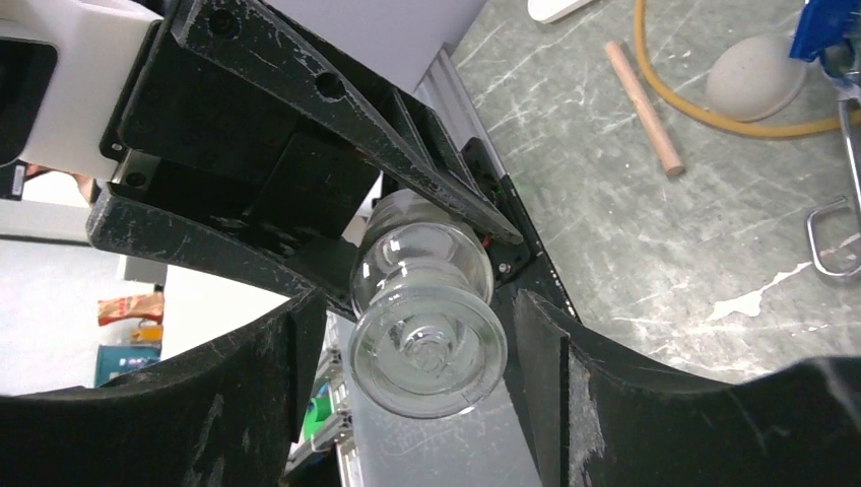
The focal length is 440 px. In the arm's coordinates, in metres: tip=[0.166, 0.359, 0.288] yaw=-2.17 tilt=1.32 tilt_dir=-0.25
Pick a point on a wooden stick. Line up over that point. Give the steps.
Wooden stick: at (671, 161)
Spot straight below the gripper: (421, 296)
Error right in the picture ≈ -0.027 m, ignoring height (the point only appears right of the landing spot because of the viewpoint)
Error up in the picture ≈ 0.138 m
Picture right, in the arm's axes = (cos(yaw), sin(yaw)) = (cos(-2.17), sin(-2.17)) = (-0.564, -0.826)
Picture up, in the arm's axes = (-sin(yaw), cos(yaw)) = (0.826, -0.564)
Move = error right · picture right + error up · picture up = -0.027 · (-0.564, -0.826) + 0.138 · (0.826, -0.564) = (0.129, -0.056) m
New position = tip + move = (0.166, 0.359) + (0.129, -0.056) = (0.295, 0.303) m
Length of the move = √(0.129² + (-0.056)²) = 0.141 m
Already lined up (within 0.02 m)? 0.141 ≥ 0.02, so no
